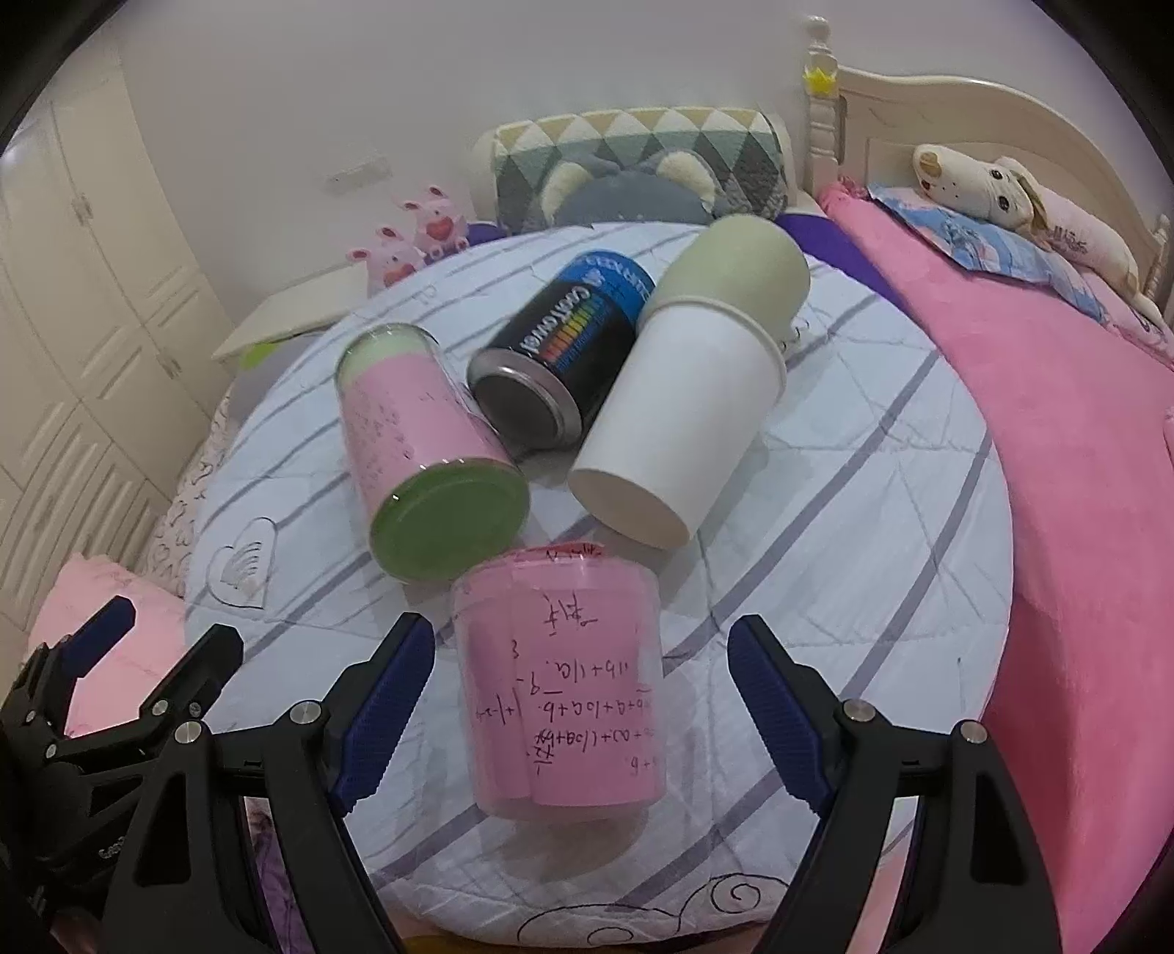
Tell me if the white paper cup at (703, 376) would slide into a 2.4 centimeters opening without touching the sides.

No.

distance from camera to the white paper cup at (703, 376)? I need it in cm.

It's roughly 15.9 centimeters from the lens.

